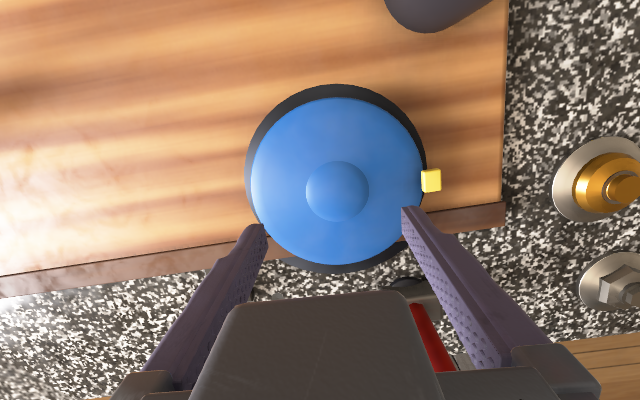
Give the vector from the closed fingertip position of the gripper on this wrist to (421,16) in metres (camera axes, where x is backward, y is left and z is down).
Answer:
(-0.053, -0.072, -0.161)

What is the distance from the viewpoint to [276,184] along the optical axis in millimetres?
266

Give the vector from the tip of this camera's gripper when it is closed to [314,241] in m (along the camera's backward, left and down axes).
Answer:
(-0.117, 0.013, 0.026)

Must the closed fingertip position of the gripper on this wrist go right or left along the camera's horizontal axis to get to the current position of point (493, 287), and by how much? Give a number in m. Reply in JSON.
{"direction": "right", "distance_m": 0.048}

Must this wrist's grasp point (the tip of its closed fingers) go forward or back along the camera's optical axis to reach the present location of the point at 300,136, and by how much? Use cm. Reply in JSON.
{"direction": "forward", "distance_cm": 8.5}

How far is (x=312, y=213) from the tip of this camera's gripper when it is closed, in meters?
0.105

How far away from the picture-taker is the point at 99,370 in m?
0.410

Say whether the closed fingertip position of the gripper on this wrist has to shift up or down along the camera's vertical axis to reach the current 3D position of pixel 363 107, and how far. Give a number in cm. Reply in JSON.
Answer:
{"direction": "up", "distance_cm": 9.9}

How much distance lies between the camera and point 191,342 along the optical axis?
86mm

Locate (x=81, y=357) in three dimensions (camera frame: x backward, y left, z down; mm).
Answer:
(-402, 342, 226)

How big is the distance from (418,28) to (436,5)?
53 mm

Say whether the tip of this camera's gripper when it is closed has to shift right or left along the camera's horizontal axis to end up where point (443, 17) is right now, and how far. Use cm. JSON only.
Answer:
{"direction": "right", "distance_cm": 8.6}

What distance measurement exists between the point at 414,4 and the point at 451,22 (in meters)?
0.040

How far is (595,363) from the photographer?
165.6 cm

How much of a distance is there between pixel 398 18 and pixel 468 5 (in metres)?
0.074

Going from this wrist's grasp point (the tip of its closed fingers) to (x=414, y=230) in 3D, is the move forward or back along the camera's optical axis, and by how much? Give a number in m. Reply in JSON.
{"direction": "back", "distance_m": 0.031}

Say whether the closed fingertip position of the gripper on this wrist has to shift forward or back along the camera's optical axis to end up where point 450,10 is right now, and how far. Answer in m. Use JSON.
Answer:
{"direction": "forward", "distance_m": 0.030}

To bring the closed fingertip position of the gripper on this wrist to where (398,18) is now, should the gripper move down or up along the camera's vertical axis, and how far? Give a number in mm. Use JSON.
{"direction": "up", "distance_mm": 177}

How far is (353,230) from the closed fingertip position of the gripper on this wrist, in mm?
115

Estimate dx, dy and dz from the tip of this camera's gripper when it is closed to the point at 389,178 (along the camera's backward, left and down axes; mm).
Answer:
(-95, -58, -37)
